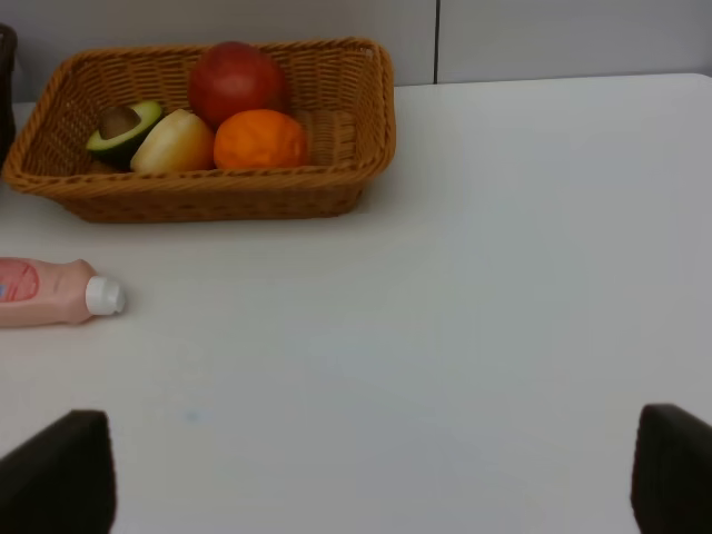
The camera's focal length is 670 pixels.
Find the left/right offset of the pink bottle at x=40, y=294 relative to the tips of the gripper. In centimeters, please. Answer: Probably 22.1cm left.
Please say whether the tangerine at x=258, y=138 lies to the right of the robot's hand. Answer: No.
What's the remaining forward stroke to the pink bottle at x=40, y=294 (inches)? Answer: 13.0in ahead.
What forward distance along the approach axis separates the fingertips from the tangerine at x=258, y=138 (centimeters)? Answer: About 39.1cm along the axis.
